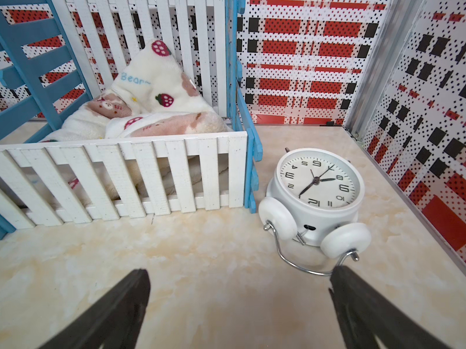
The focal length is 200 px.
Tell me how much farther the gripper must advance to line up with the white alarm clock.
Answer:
10.6 centimetres
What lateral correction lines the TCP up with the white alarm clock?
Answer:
Right: 7.5 centimetres
